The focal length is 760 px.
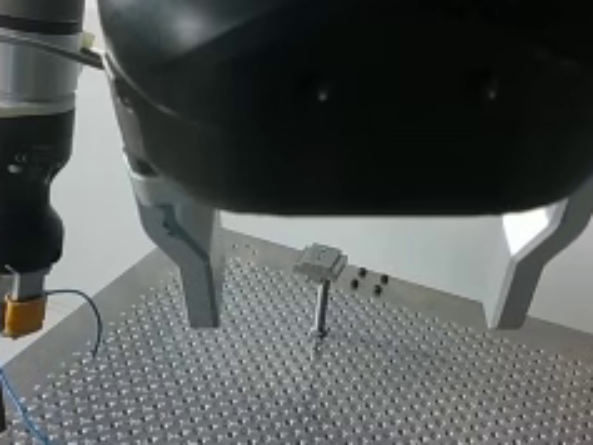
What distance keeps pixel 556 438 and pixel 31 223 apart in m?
0.516

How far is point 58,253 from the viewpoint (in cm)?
55.2

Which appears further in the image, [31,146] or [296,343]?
[296,343]

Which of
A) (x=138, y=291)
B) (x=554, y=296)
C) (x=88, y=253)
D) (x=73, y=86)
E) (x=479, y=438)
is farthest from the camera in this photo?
(x=88, y=253)

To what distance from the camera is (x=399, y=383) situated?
0.771 metres

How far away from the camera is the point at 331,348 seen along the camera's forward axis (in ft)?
2.679

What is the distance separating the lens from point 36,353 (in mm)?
766

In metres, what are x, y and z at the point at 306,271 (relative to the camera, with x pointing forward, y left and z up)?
(0.830, -0.011, -0.054)

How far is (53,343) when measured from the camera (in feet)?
2.566

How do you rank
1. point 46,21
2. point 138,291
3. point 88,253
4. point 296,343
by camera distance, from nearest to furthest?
point 46,21, point 296,343, point 138,291, point 88,253

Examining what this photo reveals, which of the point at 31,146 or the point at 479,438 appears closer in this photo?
the point at 31,146

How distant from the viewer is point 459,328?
2.848 ft

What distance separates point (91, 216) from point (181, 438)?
1.170 metres

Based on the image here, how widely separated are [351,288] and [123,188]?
901 millimetres

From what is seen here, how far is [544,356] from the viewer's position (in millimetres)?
836

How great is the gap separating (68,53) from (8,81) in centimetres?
4.0

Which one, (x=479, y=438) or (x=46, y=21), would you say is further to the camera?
(x=479, y=438)

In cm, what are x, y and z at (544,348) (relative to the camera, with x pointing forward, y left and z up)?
(84.9, -27.8, -14.2)

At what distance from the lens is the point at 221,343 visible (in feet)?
2.645

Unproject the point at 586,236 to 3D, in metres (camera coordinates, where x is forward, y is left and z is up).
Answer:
(1.302, -0.496, -0.024)

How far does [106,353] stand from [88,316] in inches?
2.83

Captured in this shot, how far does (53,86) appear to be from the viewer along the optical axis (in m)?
0.481

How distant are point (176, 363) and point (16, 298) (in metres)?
0.267
